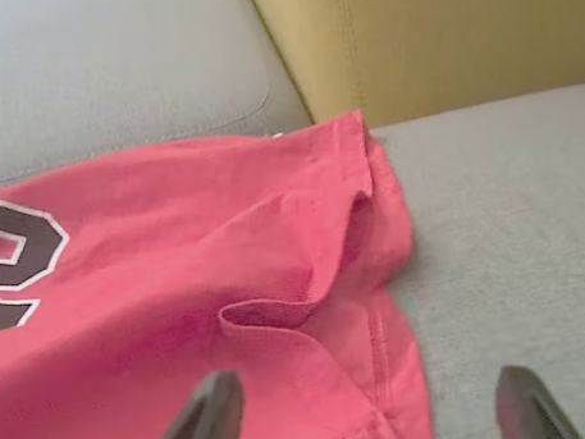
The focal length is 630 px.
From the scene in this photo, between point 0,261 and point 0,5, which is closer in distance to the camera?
point 0,261

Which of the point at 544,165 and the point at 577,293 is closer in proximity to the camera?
the point at 577,293

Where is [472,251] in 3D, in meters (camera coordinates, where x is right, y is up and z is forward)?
(0.075, -0.013, 0.259)

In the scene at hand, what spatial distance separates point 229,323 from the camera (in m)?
0.21

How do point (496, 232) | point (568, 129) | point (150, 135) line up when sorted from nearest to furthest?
point (496, 232) → point (568, 129) → point (150, 135)

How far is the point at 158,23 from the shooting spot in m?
0.81

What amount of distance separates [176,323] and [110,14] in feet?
2.46

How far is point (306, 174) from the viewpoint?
326mm

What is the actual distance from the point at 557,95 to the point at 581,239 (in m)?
0.20

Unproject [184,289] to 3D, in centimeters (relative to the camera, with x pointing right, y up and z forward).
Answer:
(-3.5, -2.3, 20.9)

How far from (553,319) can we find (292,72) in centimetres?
53.6

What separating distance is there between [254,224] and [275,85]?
16.82 inches

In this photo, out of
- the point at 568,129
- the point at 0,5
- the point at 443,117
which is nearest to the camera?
the point at 568,129

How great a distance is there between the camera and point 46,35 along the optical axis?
0.82 metres

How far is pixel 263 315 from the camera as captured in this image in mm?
211

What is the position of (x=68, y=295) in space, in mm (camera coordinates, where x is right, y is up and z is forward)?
(-84, -29, 245)

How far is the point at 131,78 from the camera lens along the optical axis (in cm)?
64.5

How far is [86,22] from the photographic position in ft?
2.79

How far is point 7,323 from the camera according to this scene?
0.24 metres

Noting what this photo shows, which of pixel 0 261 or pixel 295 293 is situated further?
pixel 0 261

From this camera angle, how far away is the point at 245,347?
0.680ft

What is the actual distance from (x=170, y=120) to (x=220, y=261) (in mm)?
386

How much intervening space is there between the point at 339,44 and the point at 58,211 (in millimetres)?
298
